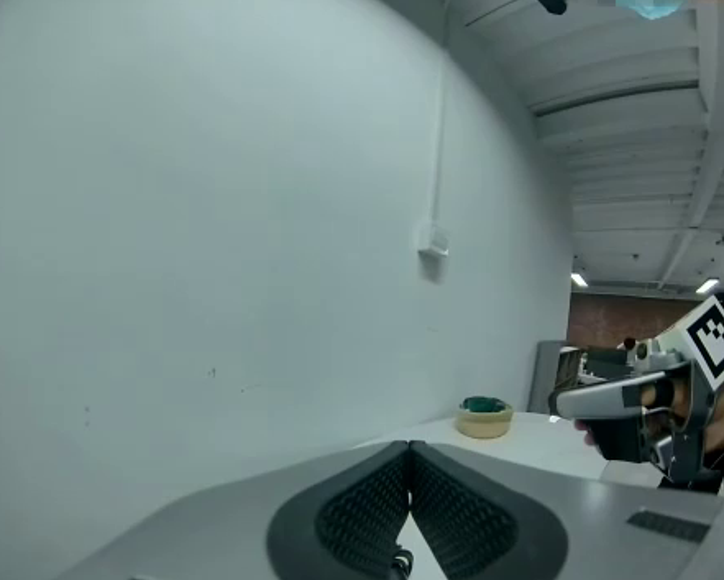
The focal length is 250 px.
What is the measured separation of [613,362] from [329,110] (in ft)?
13.113

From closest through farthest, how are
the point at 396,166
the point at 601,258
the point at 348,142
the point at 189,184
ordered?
the point at 189,184, the point at 348,142, the point at 396,166, the point at 601,258

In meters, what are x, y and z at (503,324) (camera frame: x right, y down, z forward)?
(0.653, 0.151, 1.025)

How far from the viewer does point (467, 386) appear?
86.7 centimetres

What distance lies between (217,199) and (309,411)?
480 mm

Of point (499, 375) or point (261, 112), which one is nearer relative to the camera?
point (261, 112)

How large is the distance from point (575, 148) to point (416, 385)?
222.2cm

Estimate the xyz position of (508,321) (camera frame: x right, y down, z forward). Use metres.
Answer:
(0.698, 0.139, 1.052)

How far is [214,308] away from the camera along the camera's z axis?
1.437ft

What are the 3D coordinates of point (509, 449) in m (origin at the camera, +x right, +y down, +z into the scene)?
(0.417, 0.457, 0.543)

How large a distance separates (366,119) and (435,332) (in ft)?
2.159

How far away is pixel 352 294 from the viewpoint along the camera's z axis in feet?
1.959

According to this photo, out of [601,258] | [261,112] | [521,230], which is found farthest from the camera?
[601,258]

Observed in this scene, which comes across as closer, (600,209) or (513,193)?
(513,193)

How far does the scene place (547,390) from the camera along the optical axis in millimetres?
1218

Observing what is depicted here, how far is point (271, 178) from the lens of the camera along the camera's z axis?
497 millimetres

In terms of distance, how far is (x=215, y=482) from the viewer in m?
0.398

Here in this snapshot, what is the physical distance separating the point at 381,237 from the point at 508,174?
2.894 feet

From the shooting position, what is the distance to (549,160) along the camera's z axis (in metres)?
1.474

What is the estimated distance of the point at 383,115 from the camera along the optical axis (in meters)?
0.647

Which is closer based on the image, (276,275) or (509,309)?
(276,275)

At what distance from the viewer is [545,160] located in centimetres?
142.2

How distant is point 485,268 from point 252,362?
872mm
